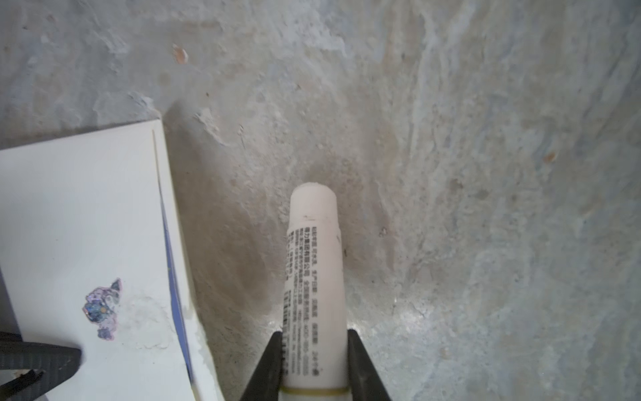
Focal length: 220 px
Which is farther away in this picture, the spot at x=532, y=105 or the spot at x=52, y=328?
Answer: spot at x=52, y=328
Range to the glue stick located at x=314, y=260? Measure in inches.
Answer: 3.5
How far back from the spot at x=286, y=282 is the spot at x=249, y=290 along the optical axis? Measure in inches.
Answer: 1.6
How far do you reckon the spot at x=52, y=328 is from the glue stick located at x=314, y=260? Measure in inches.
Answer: 7.7
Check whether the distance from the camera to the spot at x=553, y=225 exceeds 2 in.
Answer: Yes
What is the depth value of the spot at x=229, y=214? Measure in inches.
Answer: 5.2
